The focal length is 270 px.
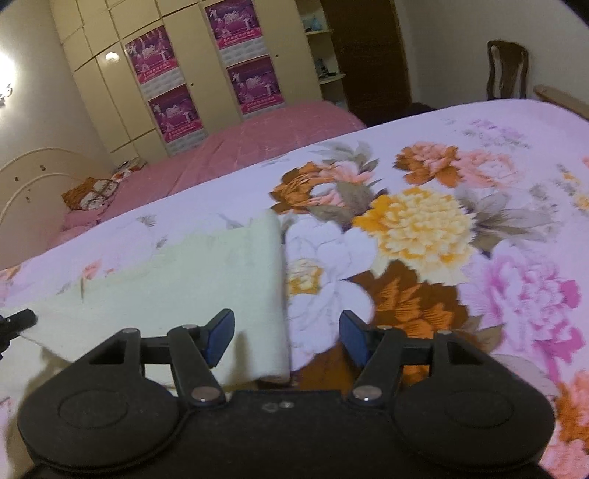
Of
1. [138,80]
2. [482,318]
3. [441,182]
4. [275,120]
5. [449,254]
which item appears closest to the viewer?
[482,318]

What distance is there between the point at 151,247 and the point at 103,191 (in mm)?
1764

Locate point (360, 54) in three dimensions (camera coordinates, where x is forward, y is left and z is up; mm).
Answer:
(2292, -762, 2060)

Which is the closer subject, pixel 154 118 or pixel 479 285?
pixel 479 285

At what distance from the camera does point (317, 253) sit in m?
0.24

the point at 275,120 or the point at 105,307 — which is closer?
the point at 105,307

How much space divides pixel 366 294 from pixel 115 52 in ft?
9.04

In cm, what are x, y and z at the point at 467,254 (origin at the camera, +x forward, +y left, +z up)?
(18.8, -14.3, -0.2)

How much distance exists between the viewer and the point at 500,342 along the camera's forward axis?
0.13 metres

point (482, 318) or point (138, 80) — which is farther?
point (138, 80)

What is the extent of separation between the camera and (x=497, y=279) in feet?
0.53

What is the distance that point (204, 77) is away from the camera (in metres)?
1.94

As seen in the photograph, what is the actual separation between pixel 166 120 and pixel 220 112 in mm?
507

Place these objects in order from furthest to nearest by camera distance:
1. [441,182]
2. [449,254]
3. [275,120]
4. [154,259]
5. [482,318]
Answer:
[275,120]
[154,259]
[441,182]
[449,254]
[482,318]

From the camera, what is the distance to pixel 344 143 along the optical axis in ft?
1.28

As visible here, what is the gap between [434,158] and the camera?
29.5cm

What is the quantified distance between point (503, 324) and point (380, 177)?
0.21 metres

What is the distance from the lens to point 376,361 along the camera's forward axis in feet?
0.24

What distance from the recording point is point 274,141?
125.9 cm

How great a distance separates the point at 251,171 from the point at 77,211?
1748mm

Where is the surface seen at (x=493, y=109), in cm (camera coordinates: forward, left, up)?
(36.2, -38.9, 26.7)

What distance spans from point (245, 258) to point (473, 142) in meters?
0.34

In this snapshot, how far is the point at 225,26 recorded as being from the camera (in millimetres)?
1675
